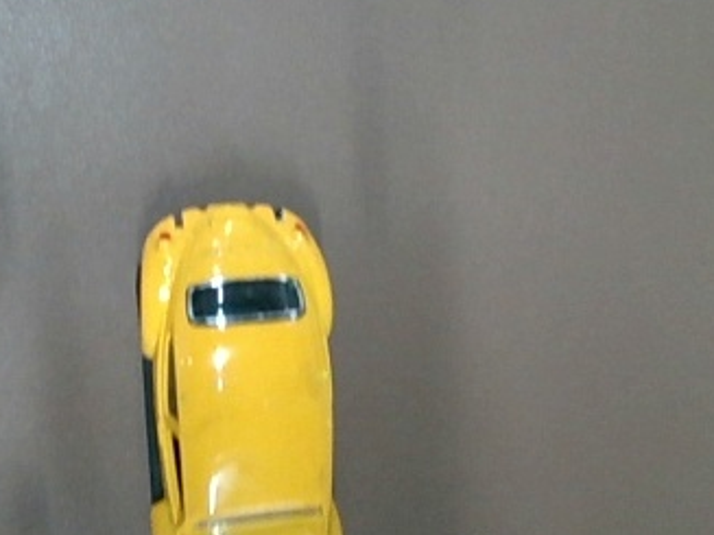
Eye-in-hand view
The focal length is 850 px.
- I want to know how far the spot at pixel column 546, row 99 is from the camera. Give it in m. Leave out the unit.
= 0.240
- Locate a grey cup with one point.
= can't see any grey cup
- Find the car and give the pixel.
= column 241, row 418
- how far is the spot at pixel column 57, row 479 from the spot at pixel column 295, row 221 in real life
Give it in m. Leave out the unit.
= 0.092
